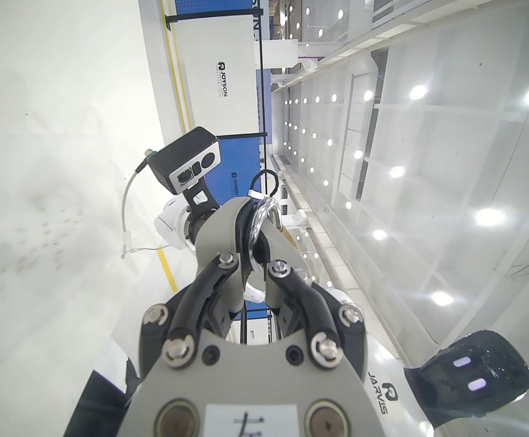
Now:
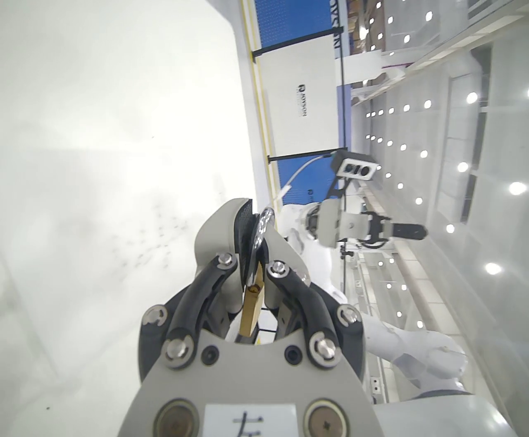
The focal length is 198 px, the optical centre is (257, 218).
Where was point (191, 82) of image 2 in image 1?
[78, 47]
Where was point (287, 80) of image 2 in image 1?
[206, 54]
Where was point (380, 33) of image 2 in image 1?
[297, 23]
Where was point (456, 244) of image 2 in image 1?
[353, 217]
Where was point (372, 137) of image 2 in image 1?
[289, 124]
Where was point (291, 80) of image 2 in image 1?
[211, 55]
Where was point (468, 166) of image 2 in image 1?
[362, 154]
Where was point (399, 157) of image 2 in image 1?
[310, 144]
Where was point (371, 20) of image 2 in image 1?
[290, 8]
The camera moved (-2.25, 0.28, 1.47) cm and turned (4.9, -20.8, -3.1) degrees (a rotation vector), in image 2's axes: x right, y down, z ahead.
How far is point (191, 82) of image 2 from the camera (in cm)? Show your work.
Match in image 1: (78, 47)
Lens distortion: too large to triangulate
Estimated depth ≈ 33.5 cm
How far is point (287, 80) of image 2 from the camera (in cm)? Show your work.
Match in image 1: (206, 54)
Lens distortion: too large to triangulate
Estimated depth ≈ 240.2 cm
